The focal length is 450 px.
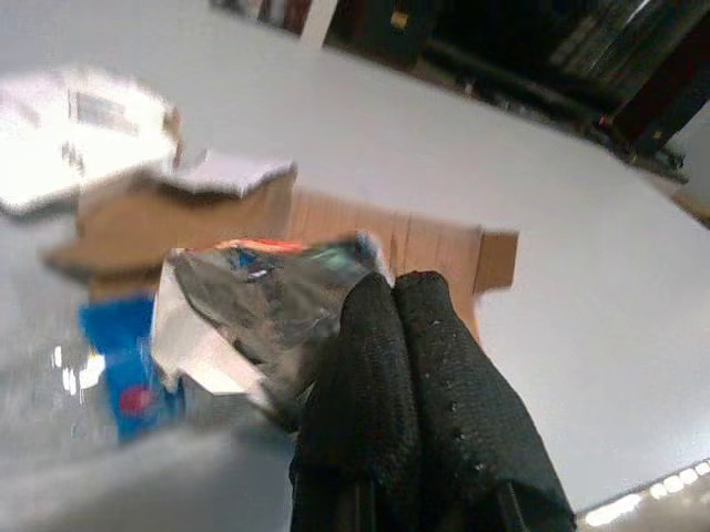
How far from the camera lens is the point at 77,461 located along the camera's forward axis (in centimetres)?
15.3

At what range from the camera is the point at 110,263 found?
21.3 cm

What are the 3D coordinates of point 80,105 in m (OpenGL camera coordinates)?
(-0.171, 0.096, -0.273)

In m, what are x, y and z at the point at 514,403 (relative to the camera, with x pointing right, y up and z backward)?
(0.021, -0.019, -0.062)

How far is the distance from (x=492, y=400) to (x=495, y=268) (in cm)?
27.5

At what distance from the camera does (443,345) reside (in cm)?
6.8

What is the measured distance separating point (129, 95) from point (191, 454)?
0.787 feet

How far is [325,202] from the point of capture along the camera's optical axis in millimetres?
332

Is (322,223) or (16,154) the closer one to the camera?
(16,154)

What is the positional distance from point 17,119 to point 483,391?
0.30 meters

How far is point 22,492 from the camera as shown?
14.4 cm

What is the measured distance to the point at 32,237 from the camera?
0.711ft

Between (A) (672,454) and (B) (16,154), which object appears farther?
(A) (672,454)

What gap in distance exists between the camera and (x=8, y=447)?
5.76 inches

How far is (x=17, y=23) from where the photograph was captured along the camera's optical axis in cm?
36.4

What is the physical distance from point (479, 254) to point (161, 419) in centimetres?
24.3

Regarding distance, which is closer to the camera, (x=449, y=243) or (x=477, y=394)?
(x=477, y=394)
